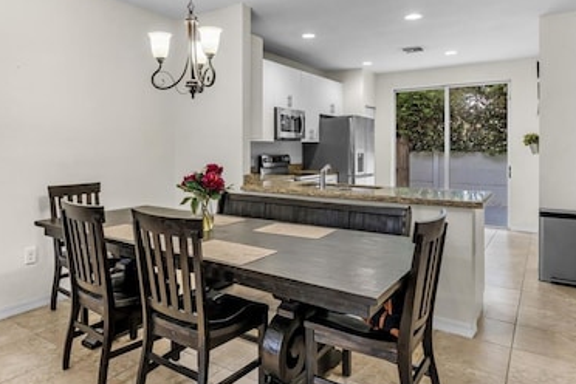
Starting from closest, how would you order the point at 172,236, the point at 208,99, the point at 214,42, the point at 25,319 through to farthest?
1. the point at 172,236
2. the point at 214,42
3. the point at 25,319
4. the point at 208,99

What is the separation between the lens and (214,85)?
3967 mm

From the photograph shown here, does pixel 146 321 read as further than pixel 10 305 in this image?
No

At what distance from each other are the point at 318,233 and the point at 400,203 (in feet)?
2.69

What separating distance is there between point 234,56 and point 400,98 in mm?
4317

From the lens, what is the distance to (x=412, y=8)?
13.1 feet

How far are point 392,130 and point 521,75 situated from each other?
1.98m

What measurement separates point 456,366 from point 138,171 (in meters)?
2.86

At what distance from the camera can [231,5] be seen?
376 cm

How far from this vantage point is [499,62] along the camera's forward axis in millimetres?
6623

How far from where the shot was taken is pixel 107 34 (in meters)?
3.50

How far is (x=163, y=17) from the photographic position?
3.99 m

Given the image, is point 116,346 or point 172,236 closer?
point 172,236

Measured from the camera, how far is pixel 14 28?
2.85 m

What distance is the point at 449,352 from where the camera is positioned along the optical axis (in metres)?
2.91

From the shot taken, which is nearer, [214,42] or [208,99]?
[214,42]

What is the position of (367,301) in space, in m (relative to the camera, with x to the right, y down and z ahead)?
(0.27, 0.37, 1.65)

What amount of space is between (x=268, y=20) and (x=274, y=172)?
205 centimetres

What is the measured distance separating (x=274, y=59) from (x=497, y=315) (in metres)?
3.85

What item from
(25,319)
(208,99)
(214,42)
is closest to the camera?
(214,42)

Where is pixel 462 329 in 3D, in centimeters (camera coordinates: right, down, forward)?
(111, 87, 316)

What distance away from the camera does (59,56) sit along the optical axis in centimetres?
316

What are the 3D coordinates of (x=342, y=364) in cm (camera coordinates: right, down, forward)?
(27, 90, 252)
